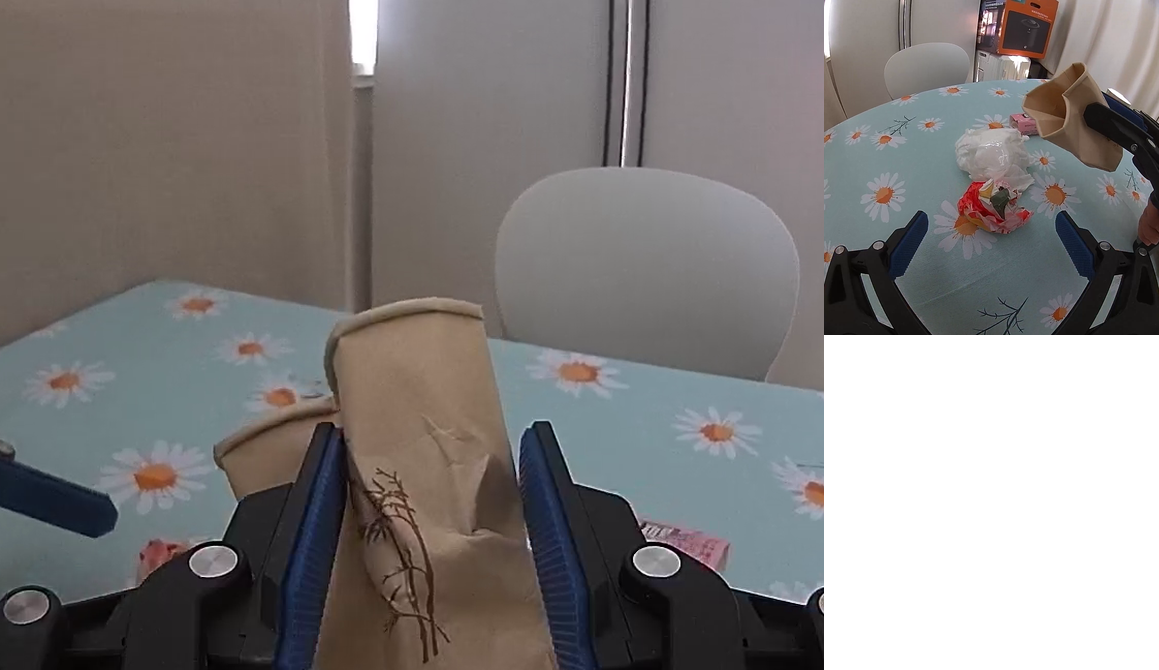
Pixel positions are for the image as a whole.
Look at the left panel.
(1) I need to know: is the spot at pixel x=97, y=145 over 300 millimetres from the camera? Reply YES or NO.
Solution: YES.
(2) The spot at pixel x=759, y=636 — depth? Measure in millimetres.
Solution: 68 millimetres.
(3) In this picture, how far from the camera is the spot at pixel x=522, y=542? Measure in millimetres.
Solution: 115 millimetres.
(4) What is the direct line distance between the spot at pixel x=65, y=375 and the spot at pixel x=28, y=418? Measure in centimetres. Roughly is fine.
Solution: 6 centimetres.
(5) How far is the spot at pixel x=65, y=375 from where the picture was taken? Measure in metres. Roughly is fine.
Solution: 0.39 metres.
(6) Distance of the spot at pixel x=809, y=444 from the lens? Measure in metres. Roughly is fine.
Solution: 0.32 metres.
